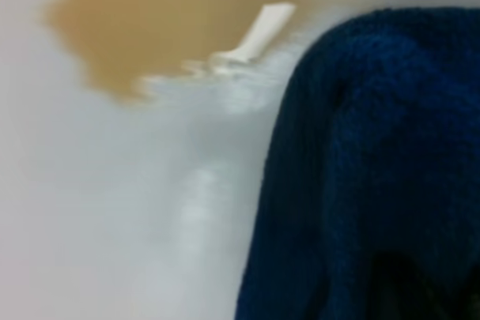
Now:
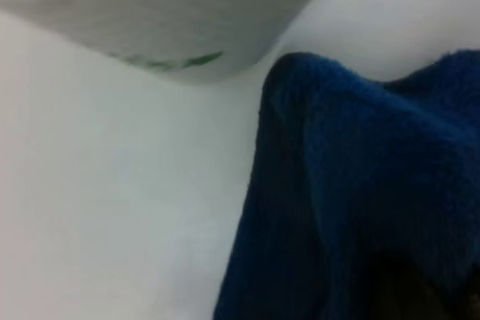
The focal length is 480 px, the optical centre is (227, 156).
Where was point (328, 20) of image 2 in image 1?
out of view
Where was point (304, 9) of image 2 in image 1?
out of view
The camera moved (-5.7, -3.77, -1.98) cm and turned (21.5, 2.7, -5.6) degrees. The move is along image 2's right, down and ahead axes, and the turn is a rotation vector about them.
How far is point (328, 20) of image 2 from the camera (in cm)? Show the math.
Match in image 1: out of view, so can't triangulate
Depth ≈ 15.9 cm
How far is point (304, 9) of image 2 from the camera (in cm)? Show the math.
Match in image 1: out of view, so can't triangulate
Depth ≈ 15.9 cm
